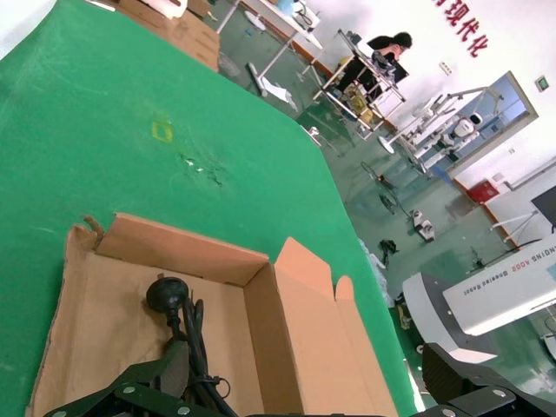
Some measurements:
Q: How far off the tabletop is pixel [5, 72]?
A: roughly 29 mm
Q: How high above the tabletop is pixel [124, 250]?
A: roughly 18 mm
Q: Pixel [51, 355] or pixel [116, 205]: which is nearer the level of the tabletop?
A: pixel [116, 205]
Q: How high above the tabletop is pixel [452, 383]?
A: roughly 238 mm
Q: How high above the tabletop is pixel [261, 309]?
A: roughly 24 mm
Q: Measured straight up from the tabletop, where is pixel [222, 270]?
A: roughly 21 mm
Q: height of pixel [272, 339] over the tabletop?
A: roughly 30 mm
